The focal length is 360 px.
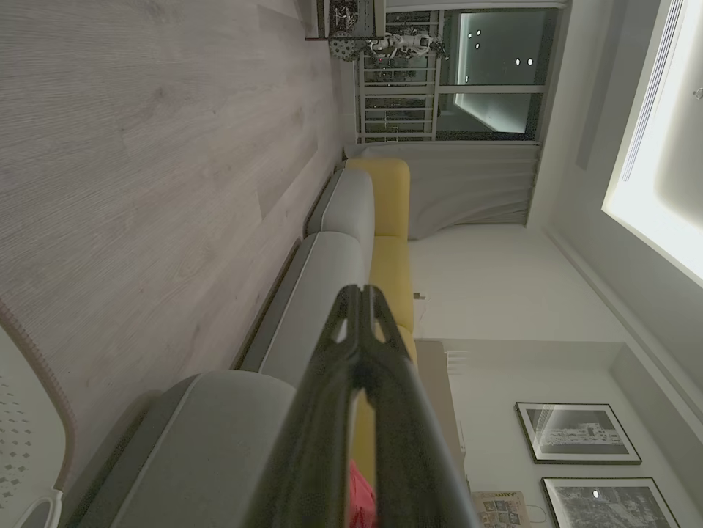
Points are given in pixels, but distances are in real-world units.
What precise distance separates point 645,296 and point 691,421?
1020mm

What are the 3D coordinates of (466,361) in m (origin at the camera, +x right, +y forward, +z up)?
(0.857, 2.671, -0.733)

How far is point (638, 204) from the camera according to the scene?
9.283 ft

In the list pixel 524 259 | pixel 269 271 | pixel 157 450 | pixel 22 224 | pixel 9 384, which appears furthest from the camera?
pixel 524 259

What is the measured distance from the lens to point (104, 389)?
0.659 m

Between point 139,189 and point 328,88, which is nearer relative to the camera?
point 139,189

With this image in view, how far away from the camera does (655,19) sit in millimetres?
2463

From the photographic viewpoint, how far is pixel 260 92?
137.0cm

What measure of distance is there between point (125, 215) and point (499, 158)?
375.1 centimetres

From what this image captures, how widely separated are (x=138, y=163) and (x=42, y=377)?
0.480m

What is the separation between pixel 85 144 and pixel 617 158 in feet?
11.703

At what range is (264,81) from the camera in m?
1.414

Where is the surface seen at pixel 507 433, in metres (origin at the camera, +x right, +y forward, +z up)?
(0.991, 2.242, -1.079)

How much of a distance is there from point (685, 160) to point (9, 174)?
3.615m

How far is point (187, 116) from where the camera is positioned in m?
0.893

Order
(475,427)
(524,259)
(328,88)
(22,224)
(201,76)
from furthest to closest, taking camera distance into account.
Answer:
(524,259)
(328,88)
(475,427)
(201,76)
(22,224)

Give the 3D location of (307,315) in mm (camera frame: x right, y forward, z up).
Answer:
(-161, 1333, -188)

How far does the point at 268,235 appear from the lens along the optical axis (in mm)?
1525

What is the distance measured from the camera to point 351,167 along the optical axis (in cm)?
304.9

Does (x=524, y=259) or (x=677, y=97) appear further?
(x=524, y=259)

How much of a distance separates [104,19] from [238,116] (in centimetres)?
58.2

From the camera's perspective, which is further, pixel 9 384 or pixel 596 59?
pixel 596 59

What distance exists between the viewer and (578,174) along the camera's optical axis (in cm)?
347.4
